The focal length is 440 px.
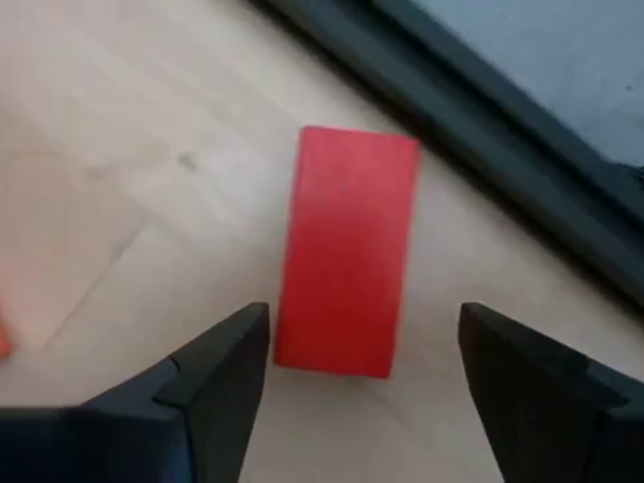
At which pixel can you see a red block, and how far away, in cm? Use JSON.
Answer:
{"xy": [346, 248], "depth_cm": 10.2}

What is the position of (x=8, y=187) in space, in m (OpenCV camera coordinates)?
(-0.084, -0.015, 0.116)

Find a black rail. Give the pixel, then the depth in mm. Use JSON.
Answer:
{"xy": [521, 175], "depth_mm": 101}

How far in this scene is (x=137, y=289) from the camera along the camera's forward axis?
0.383ft

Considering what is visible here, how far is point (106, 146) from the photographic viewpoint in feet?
0.383

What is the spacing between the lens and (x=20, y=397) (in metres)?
0.116

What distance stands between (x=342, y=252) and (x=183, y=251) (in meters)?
0.045

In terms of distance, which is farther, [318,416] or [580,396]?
[318,416]

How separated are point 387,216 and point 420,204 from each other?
19mm

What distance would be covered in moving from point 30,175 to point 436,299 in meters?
0.115

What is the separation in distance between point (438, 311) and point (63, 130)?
112mm

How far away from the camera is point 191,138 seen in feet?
0.383

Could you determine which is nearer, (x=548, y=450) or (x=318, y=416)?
(x=548, y=450)

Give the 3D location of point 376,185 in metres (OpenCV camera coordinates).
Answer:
(0.013, -0.013, 0.102)

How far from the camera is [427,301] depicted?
0.385 feet

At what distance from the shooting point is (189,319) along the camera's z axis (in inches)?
4.59

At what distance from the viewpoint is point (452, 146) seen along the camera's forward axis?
0.104 m

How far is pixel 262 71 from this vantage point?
0.384ft

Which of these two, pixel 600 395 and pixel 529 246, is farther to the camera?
pixel 529 246
